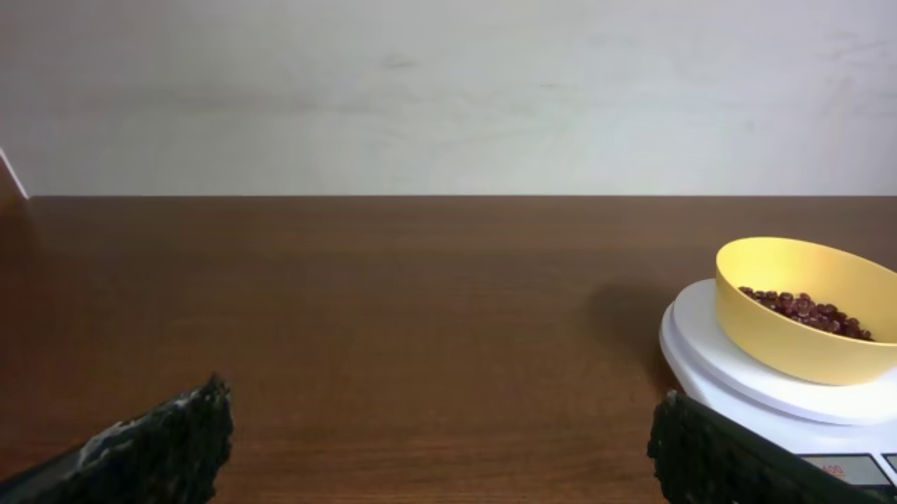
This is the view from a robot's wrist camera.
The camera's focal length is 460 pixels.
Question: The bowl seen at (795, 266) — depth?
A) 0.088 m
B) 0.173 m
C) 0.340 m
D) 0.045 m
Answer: C

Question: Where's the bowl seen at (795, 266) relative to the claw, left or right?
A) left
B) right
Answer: B

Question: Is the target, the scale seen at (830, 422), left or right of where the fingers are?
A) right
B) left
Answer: A

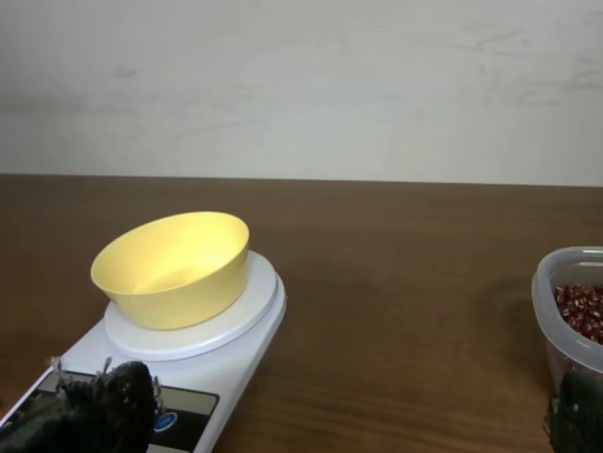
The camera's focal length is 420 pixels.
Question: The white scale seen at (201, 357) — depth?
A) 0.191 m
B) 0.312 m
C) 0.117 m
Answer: B

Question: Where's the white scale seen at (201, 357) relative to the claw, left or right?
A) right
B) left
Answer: B

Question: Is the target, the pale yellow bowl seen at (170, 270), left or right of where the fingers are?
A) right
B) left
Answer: B

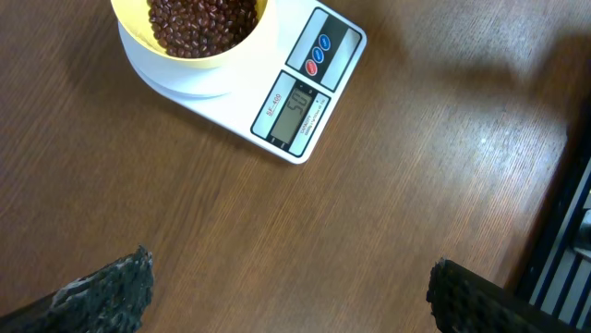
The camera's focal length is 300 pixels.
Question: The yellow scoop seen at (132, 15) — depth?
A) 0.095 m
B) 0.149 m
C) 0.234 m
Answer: C

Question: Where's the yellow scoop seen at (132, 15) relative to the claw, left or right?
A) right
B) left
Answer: B

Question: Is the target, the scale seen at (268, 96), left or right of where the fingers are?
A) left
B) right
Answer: A

